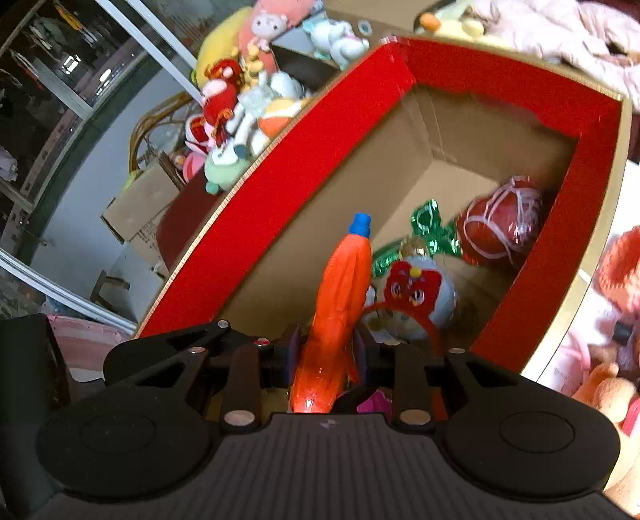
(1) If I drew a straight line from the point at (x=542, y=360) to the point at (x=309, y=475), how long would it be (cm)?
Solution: About 12.2cm, straight-line.
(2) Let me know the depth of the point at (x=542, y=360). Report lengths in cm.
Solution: Depth: 10.8cm.
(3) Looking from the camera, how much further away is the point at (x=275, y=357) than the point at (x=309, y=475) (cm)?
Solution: The point at (x=275, y=357) sits 5.8cm further back.
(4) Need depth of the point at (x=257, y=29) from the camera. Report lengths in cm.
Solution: 78.4cm, roughly.
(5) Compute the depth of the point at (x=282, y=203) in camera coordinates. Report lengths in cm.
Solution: It's 30.0cm away.
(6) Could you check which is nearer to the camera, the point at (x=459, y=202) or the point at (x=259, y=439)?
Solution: the point at (x=259, y=439)
